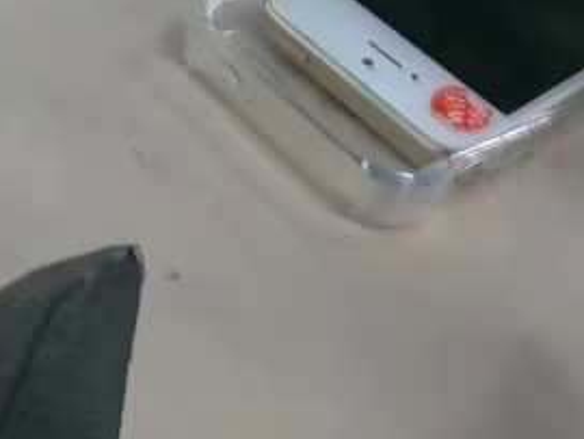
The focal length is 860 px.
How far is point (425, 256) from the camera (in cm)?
13.5
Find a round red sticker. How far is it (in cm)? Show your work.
Pixel: (457, 107)
Endpoints: (436, 91), (482, 128)
Apparent size = √((482 - 436)² + (128 - 91)²) = 59 px
True size ≈ 1.0 cm
Depth = focal length × true size / apparent size = 860 × 1.0 / 59 = 14.6 cm
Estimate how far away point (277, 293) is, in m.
0.124
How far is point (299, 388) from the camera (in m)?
0.111
